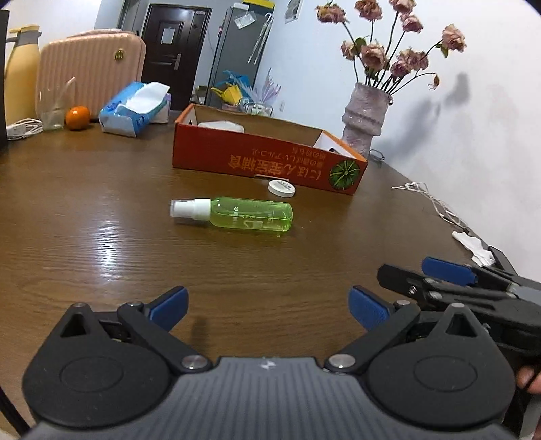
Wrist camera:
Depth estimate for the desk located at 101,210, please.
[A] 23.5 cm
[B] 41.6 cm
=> A
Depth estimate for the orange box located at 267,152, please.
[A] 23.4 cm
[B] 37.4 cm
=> B
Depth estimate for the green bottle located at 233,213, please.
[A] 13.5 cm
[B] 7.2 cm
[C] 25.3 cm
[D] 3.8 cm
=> C
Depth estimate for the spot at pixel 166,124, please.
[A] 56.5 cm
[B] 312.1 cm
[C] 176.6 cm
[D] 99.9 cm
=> A
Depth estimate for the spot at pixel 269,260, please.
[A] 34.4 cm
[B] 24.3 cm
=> B
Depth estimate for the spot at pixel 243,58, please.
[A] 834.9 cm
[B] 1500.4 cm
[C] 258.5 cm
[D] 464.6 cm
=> C
